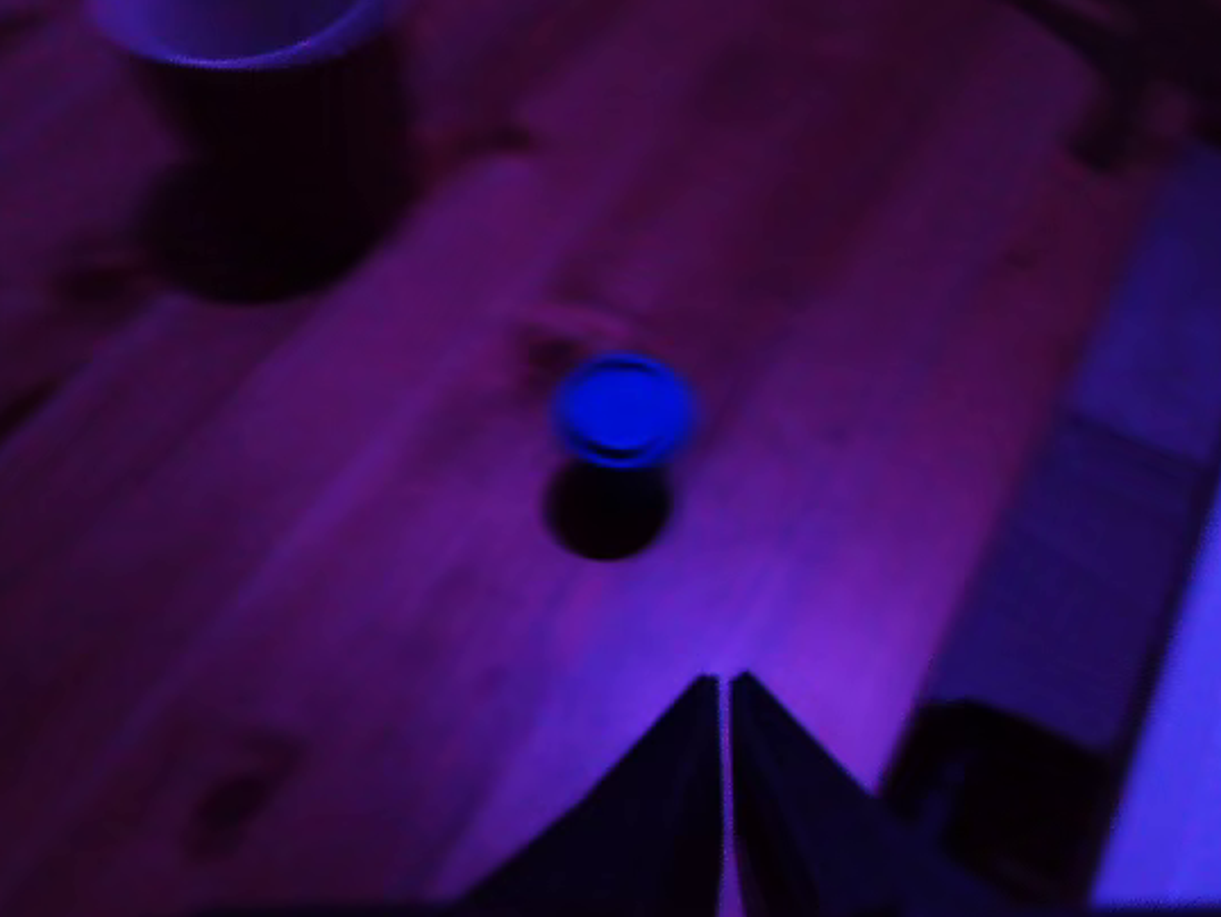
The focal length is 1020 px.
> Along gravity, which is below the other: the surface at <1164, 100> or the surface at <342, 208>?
the surface at <1164, 100>
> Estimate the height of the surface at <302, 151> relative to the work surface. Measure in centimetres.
5.0 cm
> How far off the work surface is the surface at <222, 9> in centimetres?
5.7 cm
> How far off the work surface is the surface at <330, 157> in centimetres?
4.4 cm
